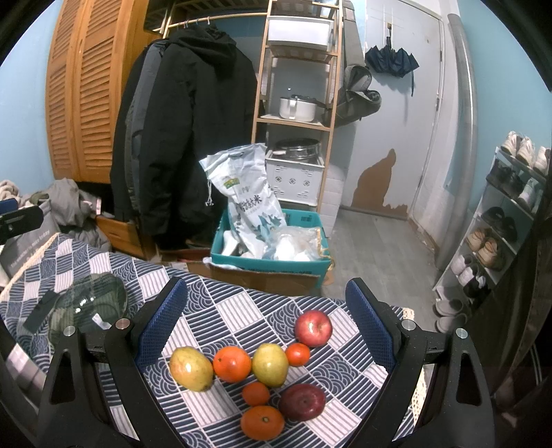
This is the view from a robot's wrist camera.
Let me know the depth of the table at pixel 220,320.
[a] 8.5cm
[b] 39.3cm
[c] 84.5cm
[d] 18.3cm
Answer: b
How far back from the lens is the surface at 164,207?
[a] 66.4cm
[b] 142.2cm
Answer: a
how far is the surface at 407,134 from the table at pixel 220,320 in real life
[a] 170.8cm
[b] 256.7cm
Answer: a
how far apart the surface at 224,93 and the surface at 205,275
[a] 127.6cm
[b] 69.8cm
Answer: b
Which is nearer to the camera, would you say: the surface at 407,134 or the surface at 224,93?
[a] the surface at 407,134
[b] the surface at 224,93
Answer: b
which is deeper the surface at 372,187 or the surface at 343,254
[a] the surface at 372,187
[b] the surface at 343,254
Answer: a
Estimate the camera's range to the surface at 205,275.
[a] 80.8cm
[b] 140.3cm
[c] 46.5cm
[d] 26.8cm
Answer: a
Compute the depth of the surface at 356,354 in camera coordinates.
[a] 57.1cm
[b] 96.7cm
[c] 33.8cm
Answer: c
